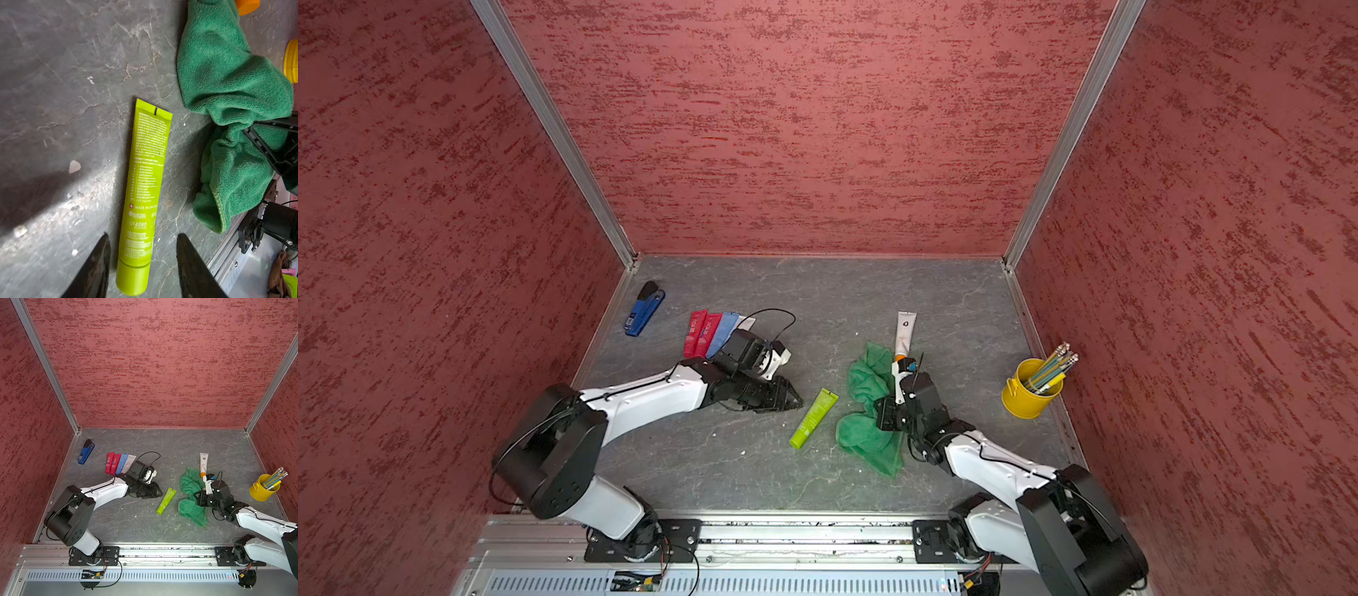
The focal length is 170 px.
[INFO] lens-to-tube at 145,196 distance: 14.5 centimetres
[INFO] lens-to-spot at 294,157 distance: 19.9 centimetres
[INFO] lens-to-spot at 207,208 distance: 19.8 centimetres
[INFO] lens-to-spot at 209,151 distance: 21.9 centimetres
[INFO] lens-to-spot at 116,139 distance: 13.9 centimetres
